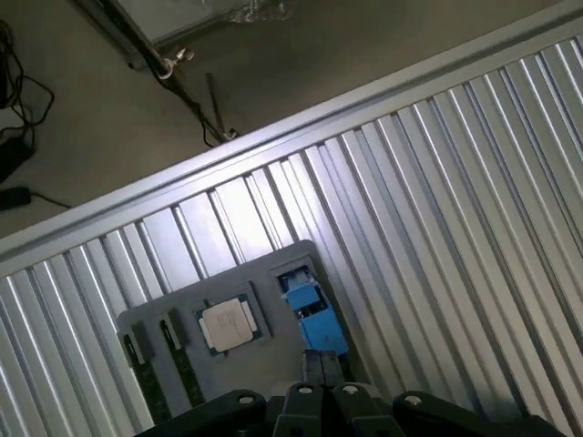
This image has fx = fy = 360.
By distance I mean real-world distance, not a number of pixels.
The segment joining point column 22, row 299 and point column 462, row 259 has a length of 44cm.
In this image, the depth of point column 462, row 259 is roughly 35cm.
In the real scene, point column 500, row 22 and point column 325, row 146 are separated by 124cm, point to point.
